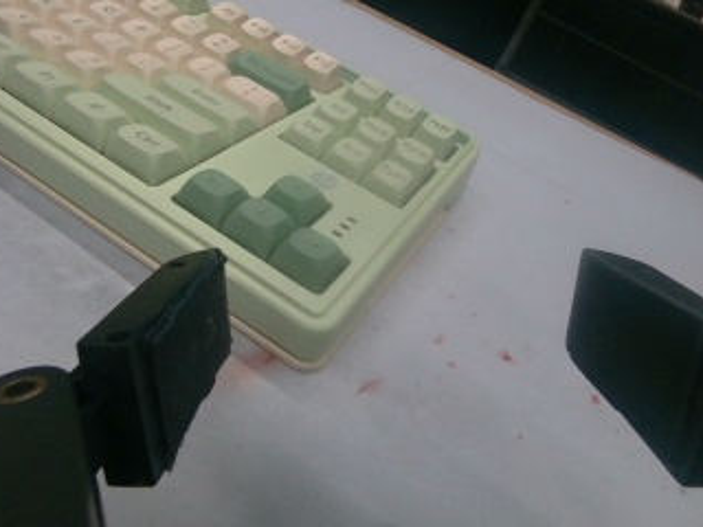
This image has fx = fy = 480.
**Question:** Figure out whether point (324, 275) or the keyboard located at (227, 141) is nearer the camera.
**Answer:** point (324, 275)

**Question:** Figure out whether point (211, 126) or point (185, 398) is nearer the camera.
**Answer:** point (185, 398)

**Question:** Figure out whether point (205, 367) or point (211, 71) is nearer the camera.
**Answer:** point (205, 367)

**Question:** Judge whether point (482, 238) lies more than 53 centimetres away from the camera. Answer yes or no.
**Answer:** no

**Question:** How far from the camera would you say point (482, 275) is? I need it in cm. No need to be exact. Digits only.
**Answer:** 21

